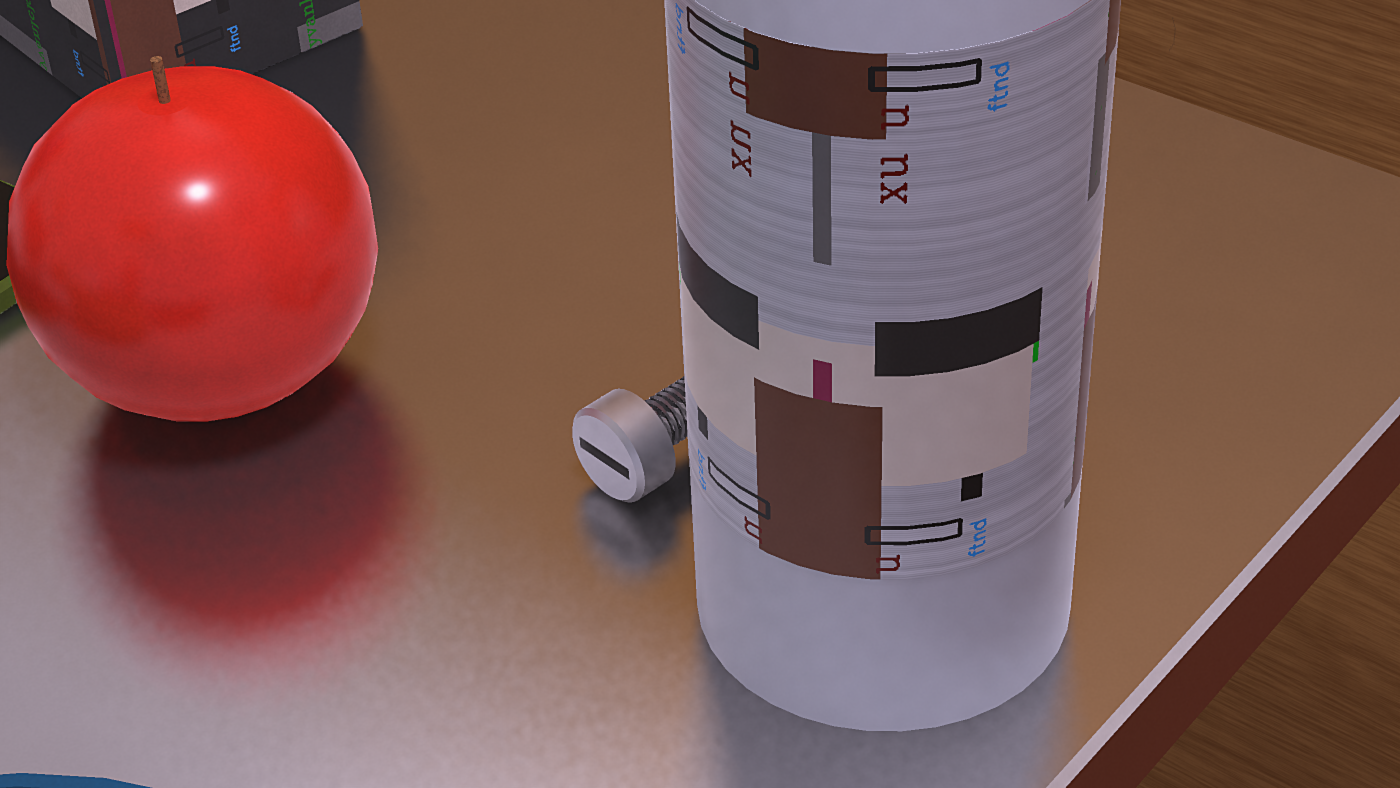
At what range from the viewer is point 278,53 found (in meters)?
0.661

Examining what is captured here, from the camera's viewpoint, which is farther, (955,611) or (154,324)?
(154,324)

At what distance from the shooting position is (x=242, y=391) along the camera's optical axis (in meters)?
0.513

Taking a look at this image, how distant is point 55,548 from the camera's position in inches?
20.07

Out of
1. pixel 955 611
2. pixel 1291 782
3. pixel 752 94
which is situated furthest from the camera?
pixel 1291 782

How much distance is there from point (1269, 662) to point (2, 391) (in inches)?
18.52

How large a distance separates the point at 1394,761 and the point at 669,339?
0.389 meters

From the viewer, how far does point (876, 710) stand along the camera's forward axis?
45.6cm

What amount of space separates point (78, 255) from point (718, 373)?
0.151 m

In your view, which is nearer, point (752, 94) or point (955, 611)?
point (752, 94)

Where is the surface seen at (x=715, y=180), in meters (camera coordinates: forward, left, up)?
(0.398, -0.003, 0.036)

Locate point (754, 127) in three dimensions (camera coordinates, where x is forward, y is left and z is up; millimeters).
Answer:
(384, -9, 43)

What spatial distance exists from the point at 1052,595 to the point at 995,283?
0.087 m

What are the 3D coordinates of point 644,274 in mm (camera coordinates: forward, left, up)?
(579, 13, 29)

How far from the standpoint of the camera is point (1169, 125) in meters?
0.622

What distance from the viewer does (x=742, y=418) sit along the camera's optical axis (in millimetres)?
426

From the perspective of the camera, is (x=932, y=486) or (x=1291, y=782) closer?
(x=932, y=486)

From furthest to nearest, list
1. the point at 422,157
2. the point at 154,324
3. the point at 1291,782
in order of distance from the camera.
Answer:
the point at 1291,782, the point at 422,157, the point at 154,324

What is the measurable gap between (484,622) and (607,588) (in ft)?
0.087

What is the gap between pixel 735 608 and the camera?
1.507ft

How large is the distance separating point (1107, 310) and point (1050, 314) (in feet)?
0.510

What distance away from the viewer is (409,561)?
0.502m

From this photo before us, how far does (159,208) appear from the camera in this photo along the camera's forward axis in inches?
19.38
